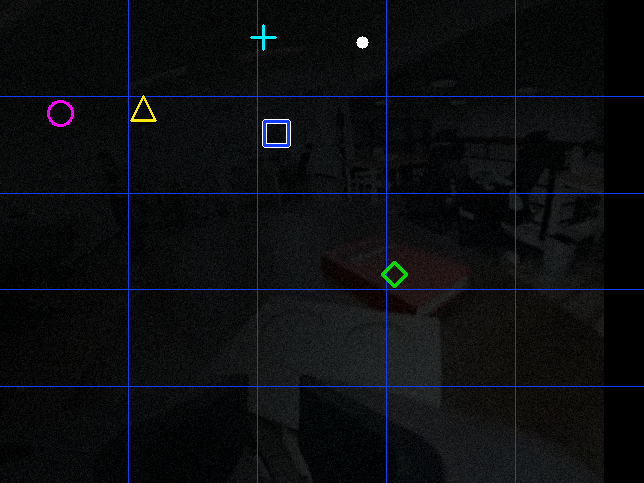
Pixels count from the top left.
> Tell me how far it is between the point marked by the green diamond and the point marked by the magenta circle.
Roughly 19.2 feet in a straight line.
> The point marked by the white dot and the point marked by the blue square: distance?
Roughly 8.2 feet in a straight line.
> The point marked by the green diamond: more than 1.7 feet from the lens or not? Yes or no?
No.
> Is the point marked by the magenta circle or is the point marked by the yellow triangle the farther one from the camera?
The more distant is the point marked by the yellow triangle.
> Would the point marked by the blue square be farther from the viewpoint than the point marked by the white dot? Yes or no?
Yes.
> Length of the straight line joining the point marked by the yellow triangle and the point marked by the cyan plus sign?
It comes to 9.7 feet.
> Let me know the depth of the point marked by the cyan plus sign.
About 13.7 feet.
